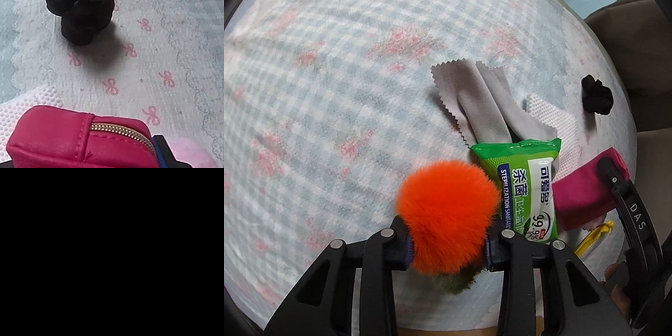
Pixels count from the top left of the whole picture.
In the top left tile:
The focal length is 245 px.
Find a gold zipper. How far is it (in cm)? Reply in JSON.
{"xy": [123, 131], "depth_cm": 9.6}
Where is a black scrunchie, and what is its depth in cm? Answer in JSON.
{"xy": [82, 15], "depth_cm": 18.7}
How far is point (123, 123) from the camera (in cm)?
10.2
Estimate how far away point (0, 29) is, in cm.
23.0
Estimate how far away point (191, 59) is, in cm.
20.5
